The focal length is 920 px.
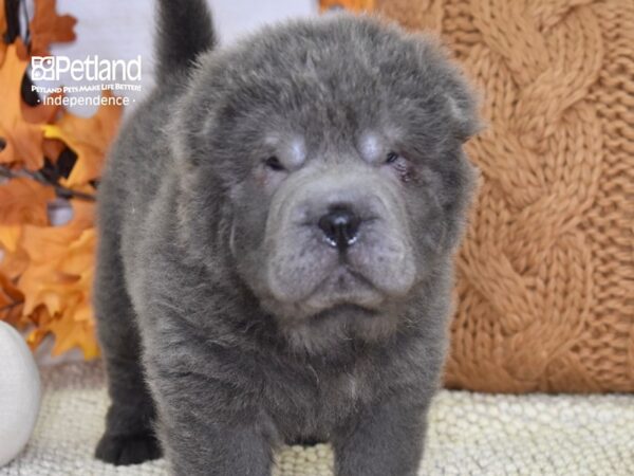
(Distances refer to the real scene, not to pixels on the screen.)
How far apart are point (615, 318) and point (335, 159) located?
98 centimetres

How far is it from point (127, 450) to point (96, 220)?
18.7 inches

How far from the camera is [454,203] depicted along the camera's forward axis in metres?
1.35

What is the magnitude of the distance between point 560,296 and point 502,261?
0.14 meters

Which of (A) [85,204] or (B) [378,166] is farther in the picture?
(A) [85,204]

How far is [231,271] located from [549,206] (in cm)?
87

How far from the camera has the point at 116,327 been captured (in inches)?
72.2

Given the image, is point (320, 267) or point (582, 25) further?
point (582, 25)

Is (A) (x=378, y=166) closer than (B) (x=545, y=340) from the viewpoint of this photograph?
Yes

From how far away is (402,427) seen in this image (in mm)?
1409

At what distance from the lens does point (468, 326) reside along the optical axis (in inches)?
78.8

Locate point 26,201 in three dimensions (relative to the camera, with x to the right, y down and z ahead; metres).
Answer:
(-0.71, -0.09, 2.25)

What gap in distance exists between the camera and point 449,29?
6.50 feet

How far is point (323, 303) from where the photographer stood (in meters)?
1.20

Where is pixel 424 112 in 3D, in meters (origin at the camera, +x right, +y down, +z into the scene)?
(0.15, -0.18, 1.30)

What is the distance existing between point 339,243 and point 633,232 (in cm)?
100

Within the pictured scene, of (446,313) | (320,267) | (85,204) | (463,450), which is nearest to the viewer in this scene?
(320,267)

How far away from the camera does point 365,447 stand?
55.4 inches

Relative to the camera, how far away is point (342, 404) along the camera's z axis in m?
1.35

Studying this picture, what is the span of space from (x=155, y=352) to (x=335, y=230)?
383mm

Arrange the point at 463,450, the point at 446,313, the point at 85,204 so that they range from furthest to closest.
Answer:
the point at 85,204 → the point at 463,450 → the point at 446,313

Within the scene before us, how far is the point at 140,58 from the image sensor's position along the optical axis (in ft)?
7.80

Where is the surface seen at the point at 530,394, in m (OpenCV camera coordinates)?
(0.48, 0.35, 2.06)
